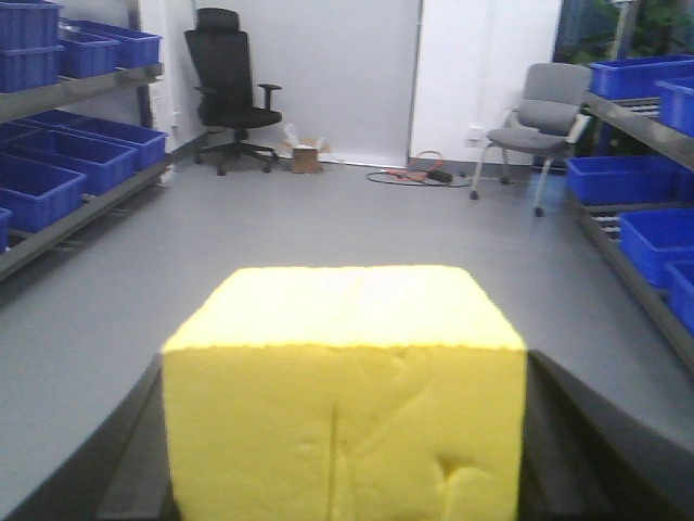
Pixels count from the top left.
**Depth-wise, which is further back, point [164, 272] or the yellow foam block at [345, 401]?**
point [164, 272]

**Point [624, 499] vs point [202, 239]: is the first one farther from the camera? (Y/N)**
N.

**What's the camera depth reading for point [365, 494] (cm)?**
7.9

**what is distance of point [591, 294] to the camera
Give it in cm.**
227.2

**So how far away from us is point [413, 159] in this picture (cm)?**
405.5

**At what distance from the camera does point [487, 431] appear (cm)?**
7.9

